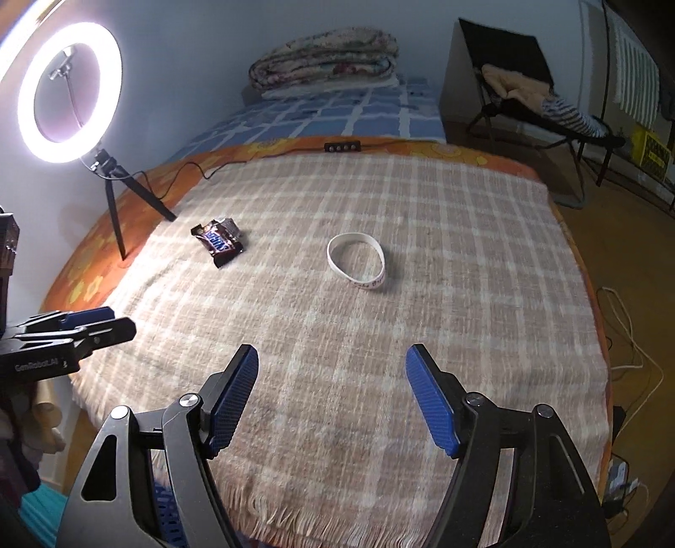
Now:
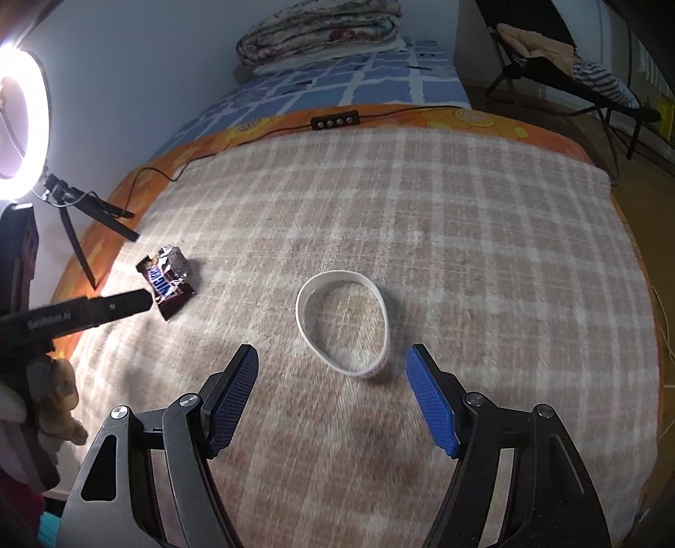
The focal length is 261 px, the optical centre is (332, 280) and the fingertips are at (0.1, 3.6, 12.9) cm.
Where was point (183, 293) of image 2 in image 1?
[235, 249]
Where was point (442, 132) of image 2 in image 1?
[420, 159]
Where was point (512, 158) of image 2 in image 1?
[468, 176]
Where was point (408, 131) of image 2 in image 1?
[396, 158]
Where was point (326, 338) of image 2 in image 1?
[345, 269]
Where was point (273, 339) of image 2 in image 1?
[310, 271]
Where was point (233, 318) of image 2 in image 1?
[278, 261]
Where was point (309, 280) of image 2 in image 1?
[333, 238]
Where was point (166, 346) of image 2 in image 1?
[218, 285]
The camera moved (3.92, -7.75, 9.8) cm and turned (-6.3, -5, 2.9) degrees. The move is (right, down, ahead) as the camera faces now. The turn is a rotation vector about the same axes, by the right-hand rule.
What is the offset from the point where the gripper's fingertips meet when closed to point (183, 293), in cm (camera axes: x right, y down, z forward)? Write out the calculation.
In image 1: (235, 249)
Lens distortion: too large to triangulate
Estimated depth ≈ 20.5 cm
Right of the camera ≈ -13.2 cm
Down from the camera ≈ 1.2 cm
From the fingertips = (right, down, depth) − fingertips = (-13.2, 1.2, 20.5) − (0.1, 3.6, 12.9) = (-13.3, -2.4, 7.6) cm
Between the fingers? no
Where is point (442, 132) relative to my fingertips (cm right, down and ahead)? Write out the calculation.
In image 1: (420, 159)
Lens distortion: too large to triangulate
Estimated depth ≈ 24.2 cm
Right of the camera ≈ 12.5 cm
Down from the camera ≈ -16.9 cm
From the fingertips = (right, down, depth) − fingertips = (12.5, -16.9, 24.2) − (0.1, 3.6, 12.9) = (12.4, -20.5, 11.3) cm
Between the fingers? no
